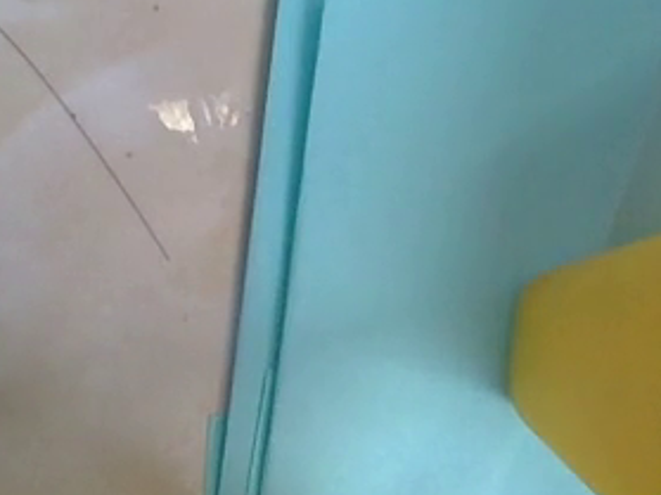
Estimate how far from the lens pixel (287, 420) is. -> 0.09 m
distance pixel (24, 356) and pixel (41, 100) -> 0.02 m
Measured from the camera, is pixel (356, 46) farther than pixel (24, 356)? -> yes
Find the distance between pixel (242, 27) and the camera. -> 0.09 m
From the camera, how far is pixel (41, 100)? -> 0.08 m
camera to pixel (110, 365) distance pls -> 0.08 m
